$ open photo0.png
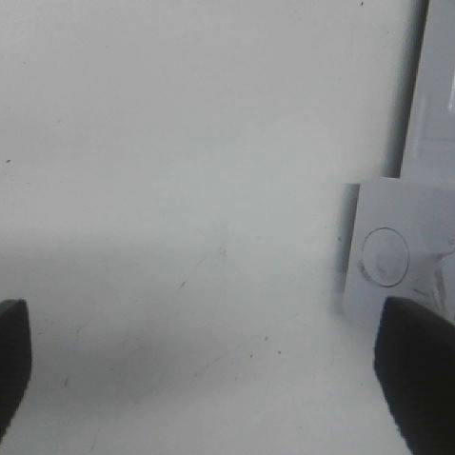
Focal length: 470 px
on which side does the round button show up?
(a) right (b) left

a

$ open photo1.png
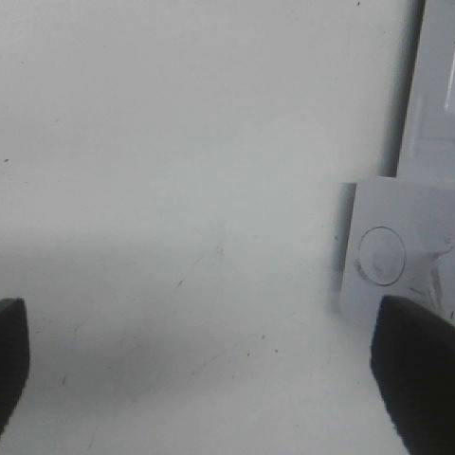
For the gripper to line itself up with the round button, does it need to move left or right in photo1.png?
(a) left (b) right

b

